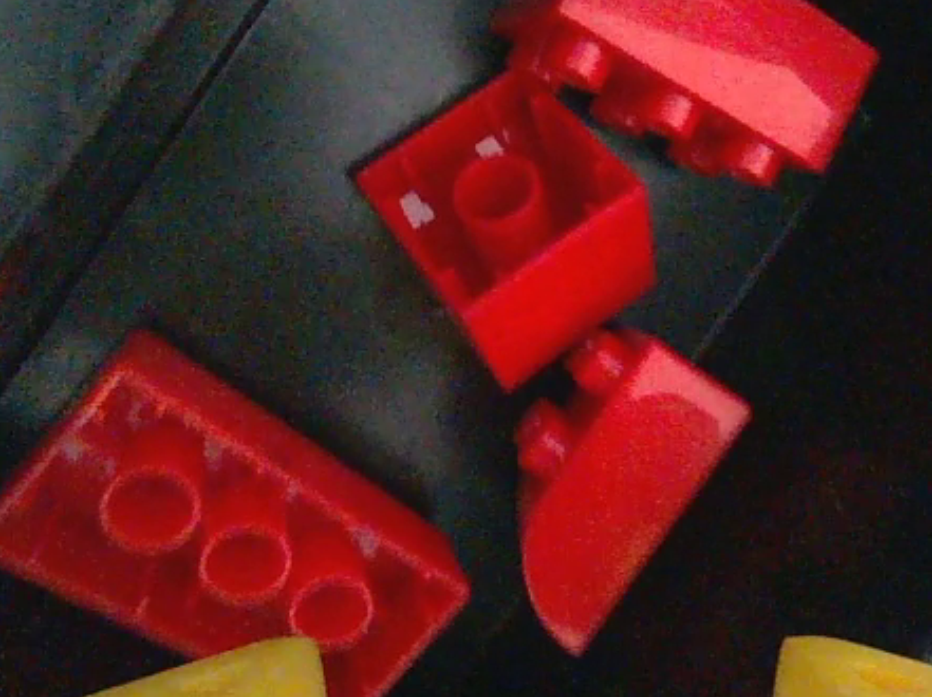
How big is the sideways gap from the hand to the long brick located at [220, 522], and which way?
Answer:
Left 4.8 cm
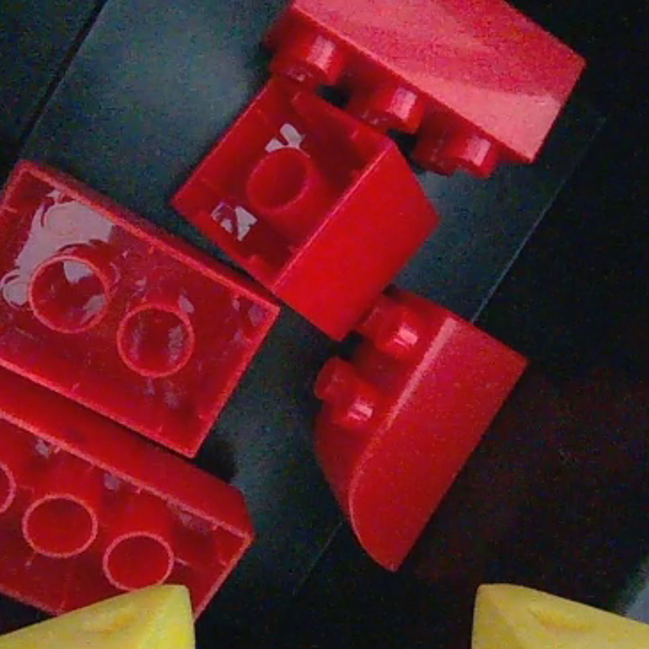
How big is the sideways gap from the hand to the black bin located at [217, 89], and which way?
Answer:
Left 2.2 cm
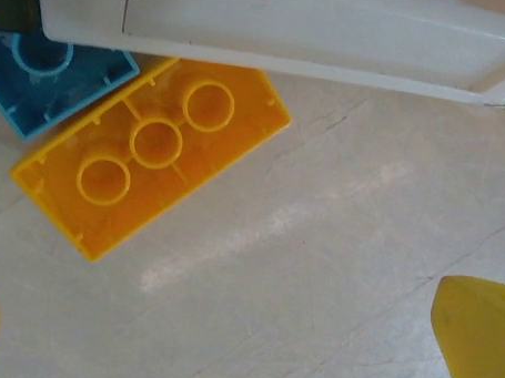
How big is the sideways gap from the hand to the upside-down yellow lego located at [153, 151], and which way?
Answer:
Left 1.5 cm
